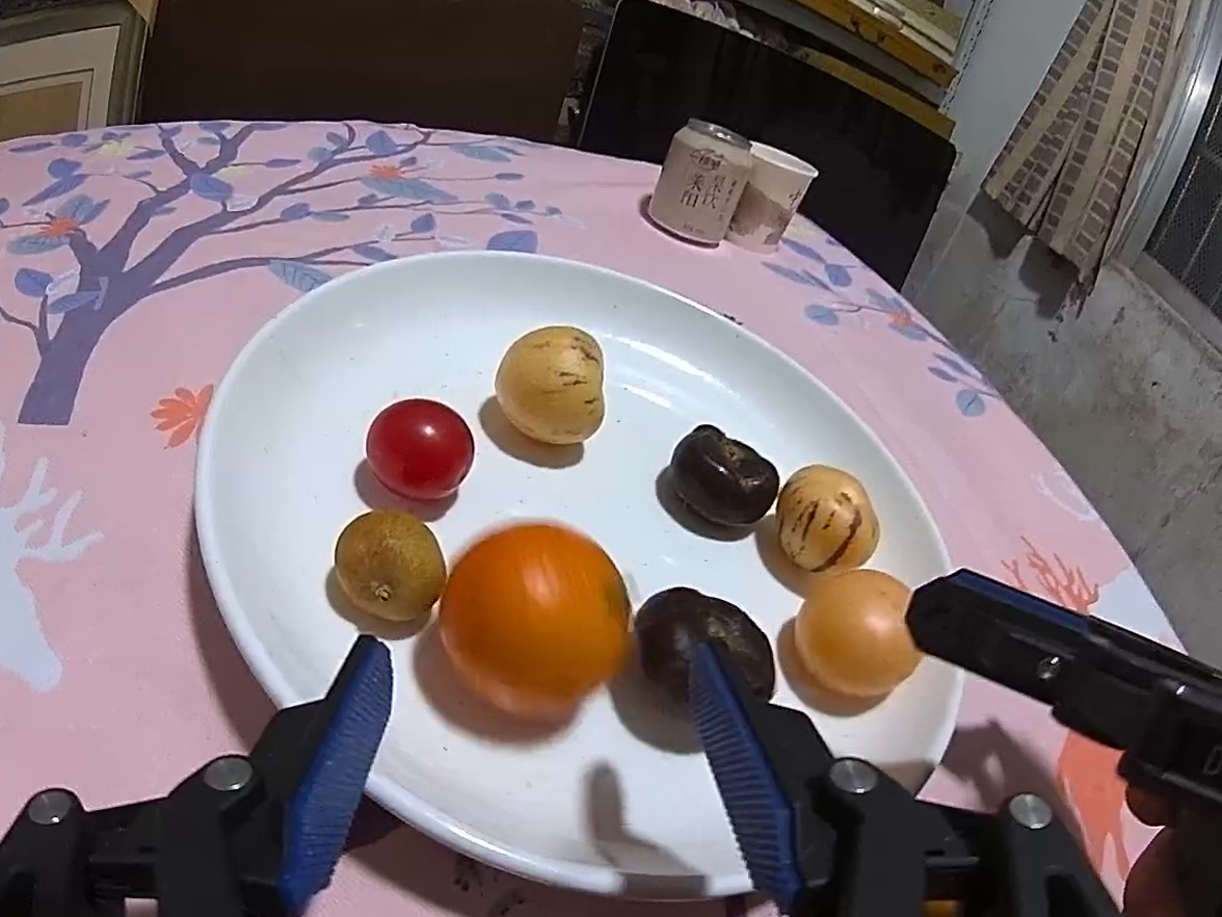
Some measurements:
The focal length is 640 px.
Let's figure out how wide the orange located at (533,614) is. Use a full sentence. Answer: The width of the orange located at (533,614) is 4.4 centimetres.
I'm trying to figure out if the orange located at (533,614) or the plate located at (300,390) is closer to the camera. Which? Use a full sentence. Answer: Weighing the orange located at (533,614) against the plate located at (300,390) for camera distance, the nearer is the orange.
